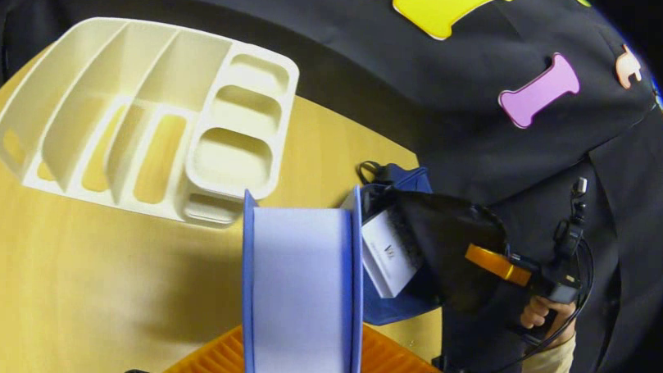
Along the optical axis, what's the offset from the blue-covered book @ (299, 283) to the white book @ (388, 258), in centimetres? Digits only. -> 34.6
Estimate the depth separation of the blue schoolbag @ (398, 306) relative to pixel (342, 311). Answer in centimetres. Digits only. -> 35.3
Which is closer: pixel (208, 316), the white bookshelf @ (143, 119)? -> pixel (208, 316)
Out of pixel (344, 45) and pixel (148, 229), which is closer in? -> pixel (148, 229)
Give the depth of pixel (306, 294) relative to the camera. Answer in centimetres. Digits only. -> 8.2
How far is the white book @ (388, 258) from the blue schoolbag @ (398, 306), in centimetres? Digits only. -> 11.9
